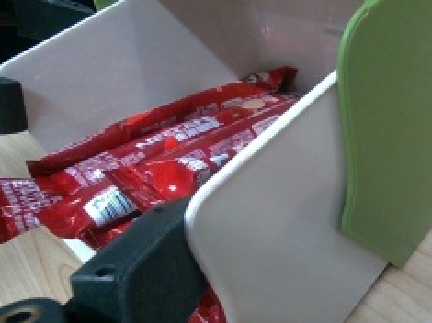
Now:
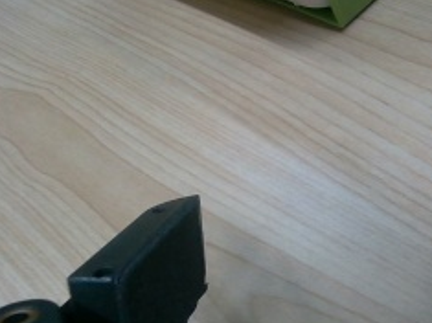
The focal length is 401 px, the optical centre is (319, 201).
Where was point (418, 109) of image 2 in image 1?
out of view
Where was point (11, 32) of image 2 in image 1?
hidden
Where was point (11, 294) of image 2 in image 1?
out of view
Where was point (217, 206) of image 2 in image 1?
out of view
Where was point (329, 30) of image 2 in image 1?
[388, 264]
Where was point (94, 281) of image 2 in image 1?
on the gripper
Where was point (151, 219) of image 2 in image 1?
on the gripper
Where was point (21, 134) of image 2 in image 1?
out of view
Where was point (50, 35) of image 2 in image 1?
hidden
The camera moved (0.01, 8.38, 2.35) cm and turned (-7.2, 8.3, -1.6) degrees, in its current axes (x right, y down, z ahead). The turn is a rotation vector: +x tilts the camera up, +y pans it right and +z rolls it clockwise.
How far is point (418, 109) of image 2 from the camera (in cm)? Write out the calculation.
Same point in image 1: out of view, so can't triangulate
Depth ≈ 14.9 cm
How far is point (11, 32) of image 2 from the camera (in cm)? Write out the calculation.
Same point in image 1: hidden, so can't triangulate
Depth ≈ 19.9 cm
